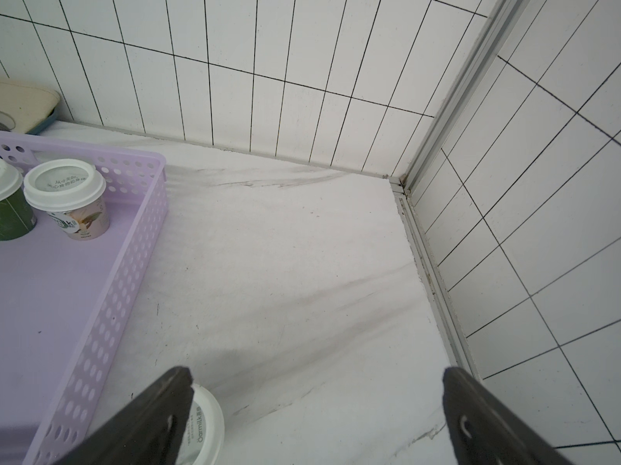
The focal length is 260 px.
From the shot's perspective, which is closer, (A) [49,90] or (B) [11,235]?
(B) [11,235]

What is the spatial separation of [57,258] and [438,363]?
50.3cm

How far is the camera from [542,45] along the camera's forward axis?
34.9 centimetres

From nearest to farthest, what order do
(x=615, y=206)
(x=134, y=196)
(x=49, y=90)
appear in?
(x=615, y=206) → (x=134, y=196) → (x=49, y=90)

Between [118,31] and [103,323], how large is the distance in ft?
1.50

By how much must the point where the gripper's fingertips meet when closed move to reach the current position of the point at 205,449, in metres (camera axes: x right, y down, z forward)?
(-0.078, 0.095, 0.094)

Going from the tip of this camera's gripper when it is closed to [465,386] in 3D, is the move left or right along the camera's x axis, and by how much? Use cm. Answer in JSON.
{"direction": "right", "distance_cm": 4.6}

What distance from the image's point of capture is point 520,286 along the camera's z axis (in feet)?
1.15

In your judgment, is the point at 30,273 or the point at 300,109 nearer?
the point at 30,273

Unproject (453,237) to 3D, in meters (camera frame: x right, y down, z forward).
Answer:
(0.272, 0.009, 0.489)

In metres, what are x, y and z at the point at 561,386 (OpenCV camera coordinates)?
(0.288, 0.165, 0.291)

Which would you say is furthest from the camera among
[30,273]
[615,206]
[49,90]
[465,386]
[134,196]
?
[49,90]

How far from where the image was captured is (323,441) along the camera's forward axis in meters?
0.27

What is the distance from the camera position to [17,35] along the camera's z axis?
43.8cm

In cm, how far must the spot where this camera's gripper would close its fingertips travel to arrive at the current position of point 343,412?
23.8

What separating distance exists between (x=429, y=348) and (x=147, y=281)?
38.3cm

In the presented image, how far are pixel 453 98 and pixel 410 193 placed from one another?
21.3 centimetres

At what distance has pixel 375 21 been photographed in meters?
0.42

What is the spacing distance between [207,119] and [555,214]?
58.9 centimetres

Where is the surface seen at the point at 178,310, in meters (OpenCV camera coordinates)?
(-0.160, 0.088, 0.320)

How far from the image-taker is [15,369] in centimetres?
25.5

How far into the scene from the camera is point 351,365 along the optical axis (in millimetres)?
321

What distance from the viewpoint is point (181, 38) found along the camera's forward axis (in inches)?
17.59

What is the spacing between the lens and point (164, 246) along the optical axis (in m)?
0.37

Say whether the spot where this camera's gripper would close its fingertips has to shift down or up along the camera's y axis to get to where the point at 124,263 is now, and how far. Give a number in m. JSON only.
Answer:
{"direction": "up", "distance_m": 0.021}

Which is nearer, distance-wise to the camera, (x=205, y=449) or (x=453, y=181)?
(x=205, y=449)

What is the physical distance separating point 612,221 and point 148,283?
1.715ft
